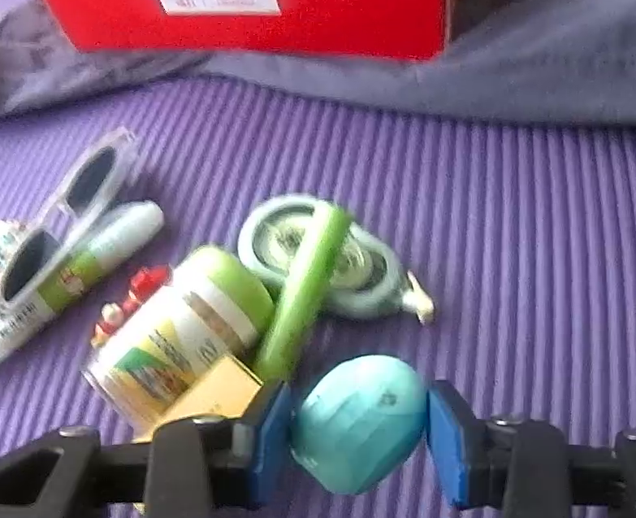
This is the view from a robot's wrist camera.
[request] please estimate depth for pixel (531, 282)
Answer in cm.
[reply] 26.5 centimetres
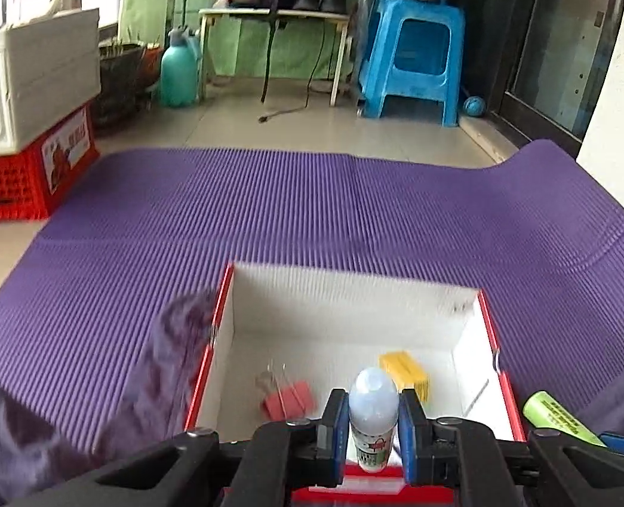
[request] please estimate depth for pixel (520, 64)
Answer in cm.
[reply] 135.3 centimetres
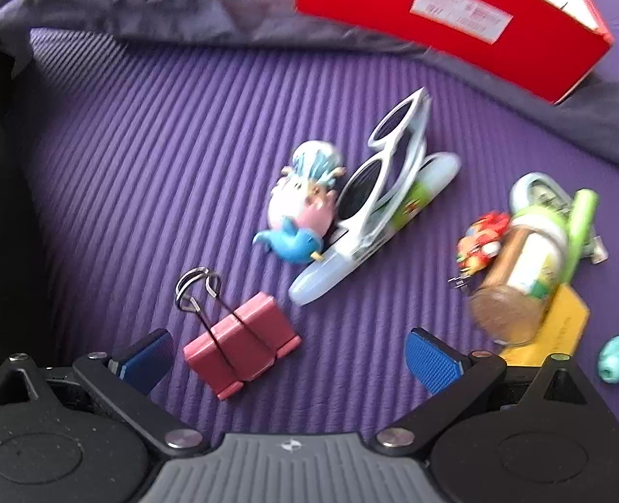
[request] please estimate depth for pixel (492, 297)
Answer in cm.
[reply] 17.3 centimetres
